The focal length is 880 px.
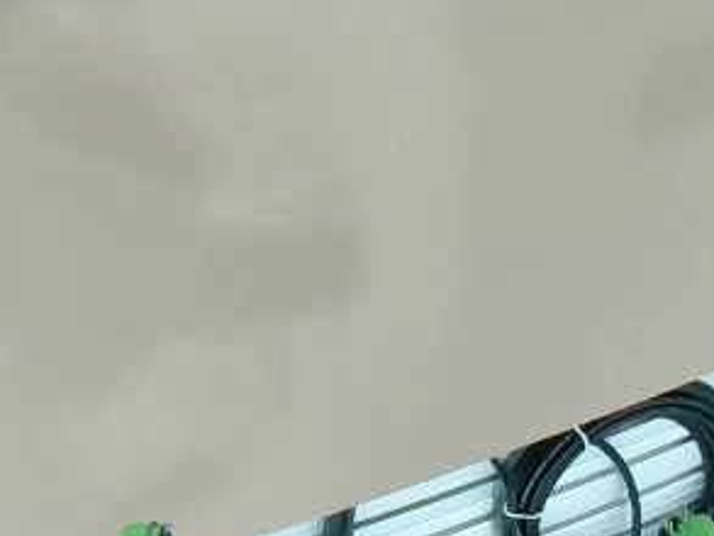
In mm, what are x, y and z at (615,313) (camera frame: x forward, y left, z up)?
(344, -104, -18)

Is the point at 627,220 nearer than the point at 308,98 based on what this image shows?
No

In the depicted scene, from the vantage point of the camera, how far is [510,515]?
0.53 metres

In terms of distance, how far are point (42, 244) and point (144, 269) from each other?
0.122 feet

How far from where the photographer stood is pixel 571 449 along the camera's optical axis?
1.718 ft

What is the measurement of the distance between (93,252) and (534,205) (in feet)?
0.52

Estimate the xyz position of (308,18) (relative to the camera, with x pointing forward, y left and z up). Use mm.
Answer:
(283, 16, 82)

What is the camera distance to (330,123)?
0.974 feet

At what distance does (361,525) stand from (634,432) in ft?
0.61

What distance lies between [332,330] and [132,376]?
0.08 m

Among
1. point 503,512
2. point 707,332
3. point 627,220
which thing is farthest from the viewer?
point 503,512

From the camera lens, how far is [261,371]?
325 mm

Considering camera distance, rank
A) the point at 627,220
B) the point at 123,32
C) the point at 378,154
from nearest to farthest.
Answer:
the point at 123,32, the point at 378,154, the point at 627,220

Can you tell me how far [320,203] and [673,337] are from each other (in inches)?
6.37

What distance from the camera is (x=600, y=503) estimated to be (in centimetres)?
56.1

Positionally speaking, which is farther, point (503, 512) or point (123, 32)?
point (503, 512)

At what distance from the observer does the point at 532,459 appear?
1.722 ft

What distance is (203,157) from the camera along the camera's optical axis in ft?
0.96

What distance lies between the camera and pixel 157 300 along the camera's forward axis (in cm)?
30.8

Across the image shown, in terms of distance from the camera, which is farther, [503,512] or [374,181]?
[503,512]

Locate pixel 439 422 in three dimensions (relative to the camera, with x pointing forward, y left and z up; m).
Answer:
(0.347, -0.033, -0.062)

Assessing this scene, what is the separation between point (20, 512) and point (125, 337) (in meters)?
0.09

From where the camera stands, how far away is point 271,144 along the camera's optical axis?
29.6 cm
